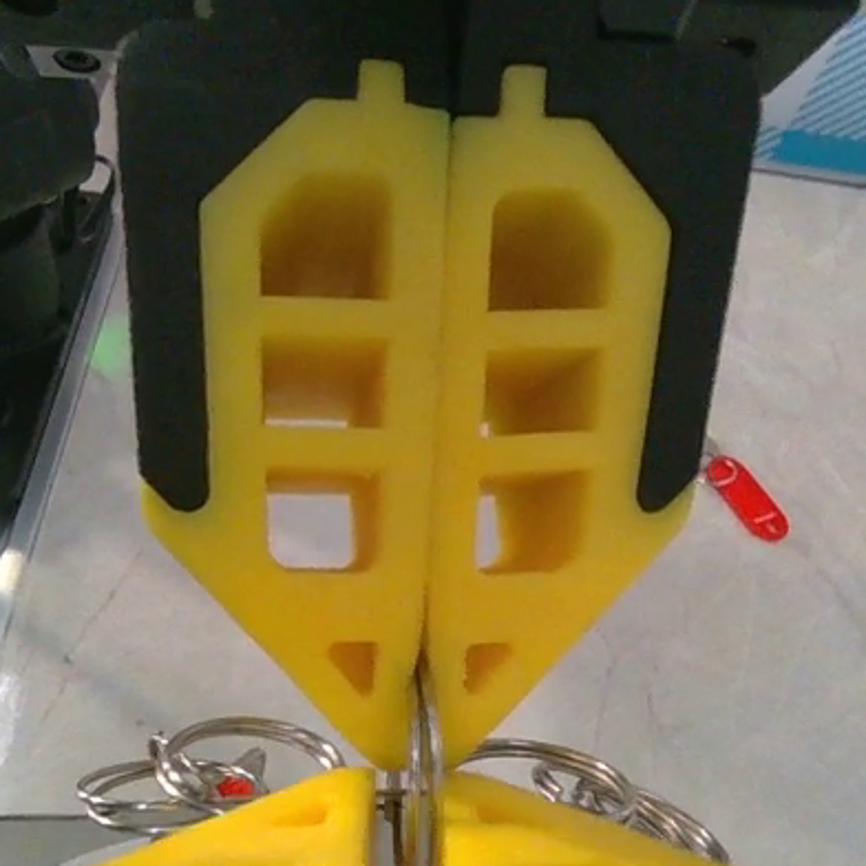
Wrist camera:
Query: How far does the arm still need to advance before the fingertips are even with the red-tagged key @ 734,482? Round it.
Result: It's 30 cm.
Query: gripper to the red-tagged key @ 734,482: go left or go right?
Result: My answer: right.
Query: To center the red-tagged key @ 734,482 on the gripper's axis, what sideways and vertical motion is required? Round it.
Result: Go 16 cm right and 11 cm down.
